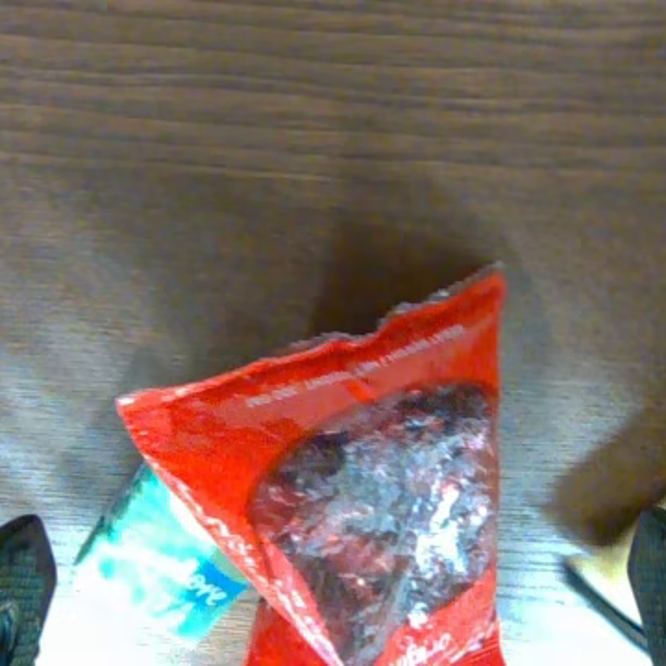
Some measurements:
Q1. Which half of the frame is the better place to drop a tool that must not touch the packet at (156, 570), right or left?
A1. right

Q2. Suppose another picture is butted against this photo's right edge. Is the packet at (156, 570) nearer that shared border than the opposite edge?
A2. no

